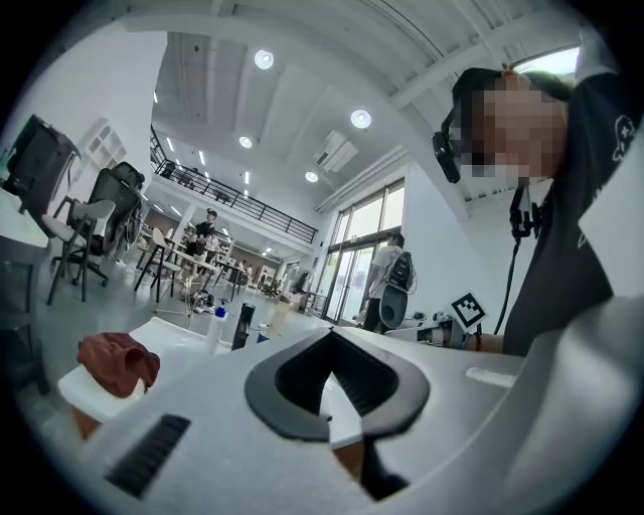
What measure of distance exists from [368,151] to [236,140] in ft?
16.972

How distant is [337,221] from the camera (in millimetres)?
6303

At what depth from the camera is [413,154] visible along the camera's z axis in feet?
4.389

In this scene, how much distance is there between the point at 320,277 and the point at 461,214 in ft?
15.452

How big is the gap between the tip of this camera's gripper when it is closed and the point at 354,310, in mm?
3986

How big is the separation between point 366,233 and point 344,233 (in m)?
1.118

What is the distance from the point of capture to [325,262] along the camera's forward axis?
584.8 centimetres

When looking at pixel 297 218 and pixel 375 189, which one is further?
pixel 297 218

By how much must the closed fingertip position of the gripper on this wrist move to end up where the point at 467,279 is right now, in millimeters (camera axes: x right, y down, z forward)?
(1946, 316, 1548)

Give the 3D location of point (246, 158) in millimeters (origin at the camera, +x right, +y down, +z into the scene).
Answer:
(-3385, -3945, 5299)

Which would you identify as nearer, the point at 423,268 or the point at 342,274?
the point at 423,268

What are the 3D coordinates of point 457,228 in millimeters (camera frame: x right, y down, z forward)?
(2099, -386, 1998)

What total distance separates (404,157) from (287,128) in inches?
154.83

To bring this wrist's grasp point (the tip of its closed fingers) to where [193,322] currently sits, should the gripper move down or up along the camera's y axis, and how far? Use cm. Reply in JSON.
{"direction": "down", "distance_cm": 70.2}

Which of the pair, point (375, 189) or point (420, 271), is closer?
point (420, 271)

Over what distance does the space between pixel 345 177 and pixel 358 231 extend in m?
2.371

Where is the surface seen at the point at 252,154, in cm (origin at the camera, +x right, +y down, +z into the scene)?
(-311.6, -409.0, 528.1)

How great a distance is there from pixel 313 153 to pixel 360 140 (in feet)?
6.107

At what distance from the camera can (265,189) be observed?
20.207 ft

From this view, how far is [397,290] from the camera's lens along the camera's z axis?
5.072 feet

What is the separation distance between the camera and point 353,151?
4.149 m

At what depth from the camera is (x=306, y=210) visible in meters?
6.950

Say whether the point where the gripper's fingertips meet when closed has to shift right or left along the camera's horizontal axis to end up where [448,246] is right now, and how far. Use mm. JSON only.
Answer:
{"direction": "right", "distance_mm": 1929}

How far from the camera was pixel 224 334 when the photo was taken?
1359 mm

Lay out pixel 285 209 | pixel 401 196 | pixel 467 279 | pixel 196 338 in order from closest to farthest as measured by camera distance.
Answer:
pixel 196 338, pixel 467 279, pixel 401 196, pixel 285 209

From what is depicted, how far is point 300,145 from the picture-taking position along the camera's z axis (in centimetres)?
481.0

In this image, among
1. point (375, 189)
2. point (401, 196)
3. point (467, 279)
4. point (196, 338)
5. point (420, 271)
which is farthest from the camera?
point (375, 189)
